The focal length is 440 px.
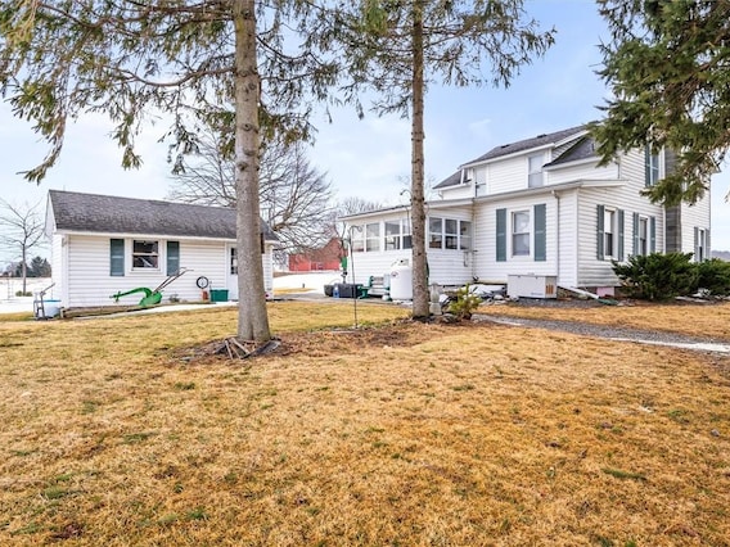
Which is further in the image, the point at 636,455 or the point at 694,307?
the point at 694,307

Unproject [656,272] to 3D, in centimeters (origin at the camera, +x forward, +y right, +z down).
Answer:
(1336, 876, -2)

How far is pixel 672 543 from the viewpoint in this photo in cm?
186

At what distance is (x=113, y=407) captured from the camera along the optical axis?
11.6 feet

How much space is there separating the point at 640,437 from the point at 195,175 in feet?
88.1

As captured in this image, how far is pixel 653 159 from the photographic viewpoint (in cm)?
1699

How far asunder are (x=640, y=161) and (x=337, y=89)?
13.5m

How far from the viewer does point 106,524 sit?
1.93 m

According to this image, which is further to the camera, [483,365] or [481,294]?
[481,294]

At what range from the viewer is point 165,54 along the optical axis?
22.8ft

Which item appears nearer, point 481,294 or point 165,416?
point 165,416

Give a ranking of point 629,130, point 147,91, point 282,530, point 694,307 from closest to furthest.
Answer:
point 282,530 → point 629,130 → point 147,91 → point 694,307

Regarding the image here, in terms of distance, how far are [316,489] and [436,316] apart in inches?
261

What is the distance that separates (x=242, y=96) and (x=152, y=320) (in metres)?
6.32

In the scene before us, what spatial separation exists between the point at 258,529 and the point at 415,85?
7.99 meters

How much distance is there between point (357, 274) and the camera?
17.8m

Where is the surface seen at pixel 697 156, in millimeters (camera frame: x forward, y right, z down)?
(5550, 4150, -1469)

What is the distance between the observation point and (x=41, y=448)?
2718mm

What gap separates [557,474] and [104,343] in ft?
21.1

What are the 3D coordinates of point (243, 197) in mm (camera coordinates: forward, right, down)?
(5856, -1623, -1020)

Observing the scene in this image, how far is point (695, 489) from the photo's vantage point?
2323 millimetres

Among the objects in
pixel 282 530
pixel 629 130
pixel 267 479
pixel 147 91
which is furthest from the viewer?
pixel 147 91

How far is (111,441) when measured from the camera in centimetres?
285
